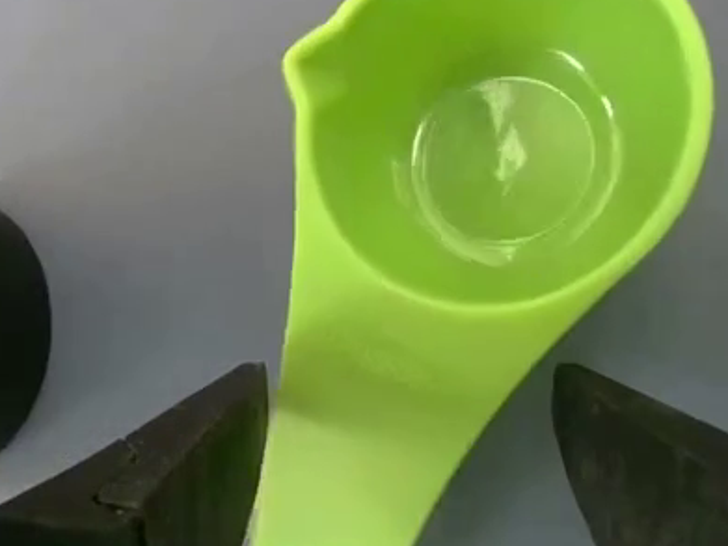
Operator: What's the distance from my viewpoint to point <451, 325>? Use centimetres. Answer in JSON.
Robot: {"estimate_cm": 9.7}
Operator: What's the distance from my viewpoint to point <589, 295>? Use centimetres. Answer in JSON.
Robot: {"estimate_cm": 8.8}
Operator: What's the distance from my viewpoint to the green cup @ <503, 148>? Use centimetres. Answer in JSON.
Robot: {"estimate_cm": 12.2}
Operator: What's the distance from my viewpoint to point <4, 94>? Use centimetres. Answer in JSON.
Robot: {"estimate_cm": 17.9}
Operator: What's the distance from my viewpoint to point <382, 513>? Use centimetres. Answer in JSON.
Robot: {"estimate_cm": 11.0}
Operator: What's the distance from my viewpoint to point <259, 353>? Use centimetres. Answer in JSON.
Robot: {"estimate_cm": 14.3}
